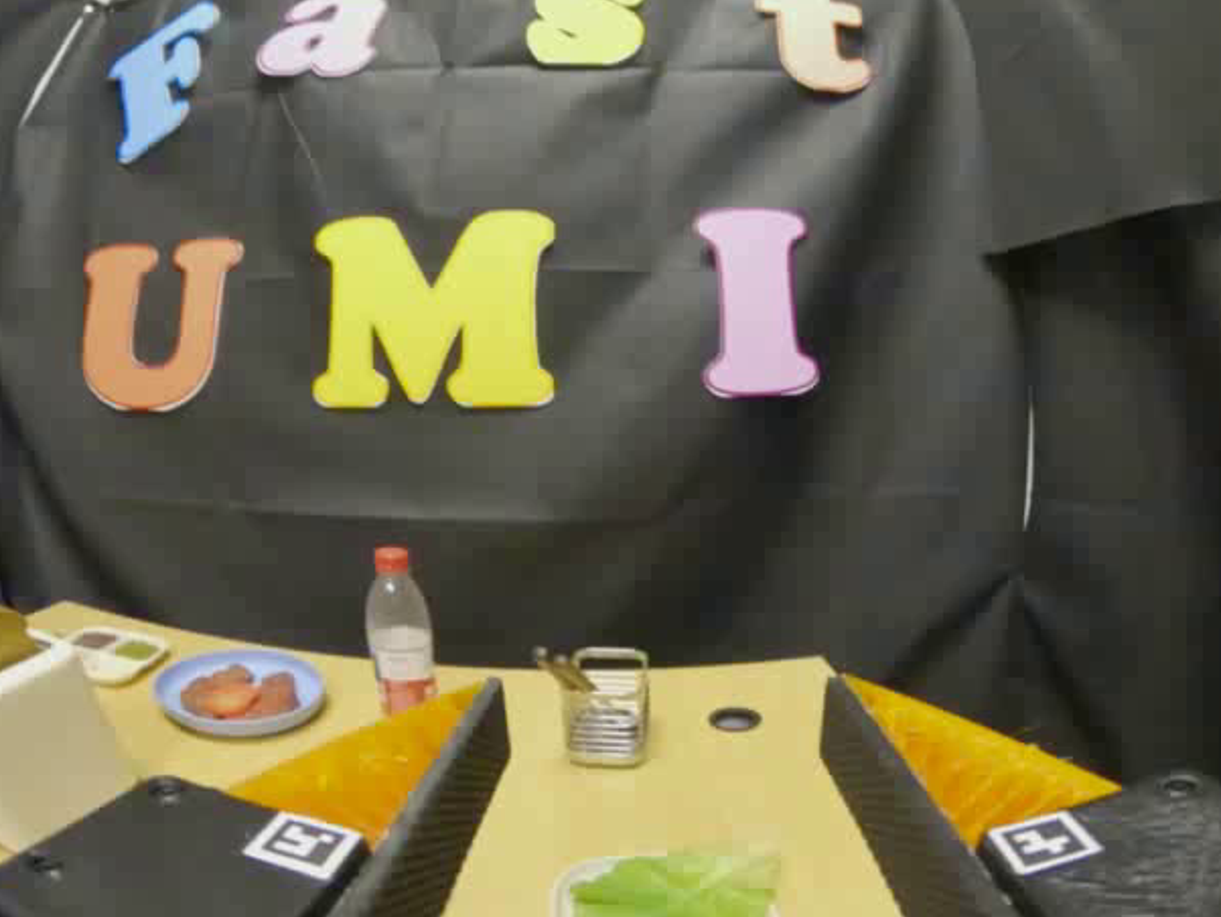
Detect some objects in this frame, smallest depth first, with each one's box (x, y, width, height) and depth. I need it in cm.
1. red meat slice: [183, 665, 77, 53], 49.5 cm
2. plastic bottle: [365, 546, 71, 168], 51.8 cm
3. metal utensil holder: [562, 647, 87, 120], 52.3 cm
4. yellow letter: [312, 211, 244, 199], 88.7 cm

